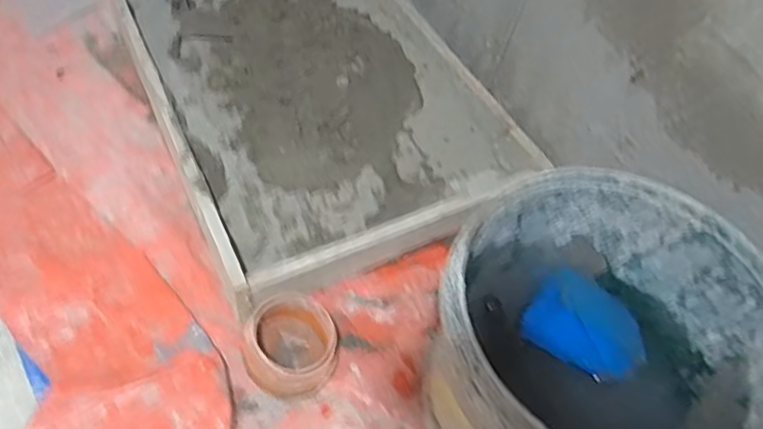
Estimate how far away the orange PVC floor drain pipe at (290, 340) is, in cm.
79.5
